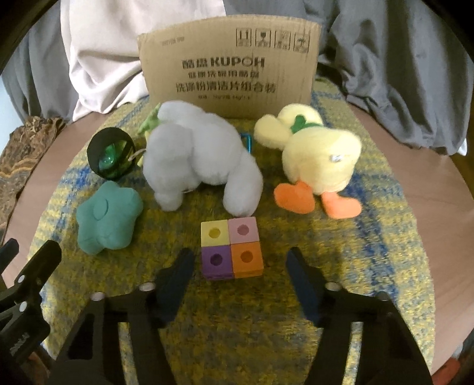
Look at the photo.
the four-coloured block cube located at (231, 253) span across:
39 millimetres
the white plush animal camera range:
130 millimetres
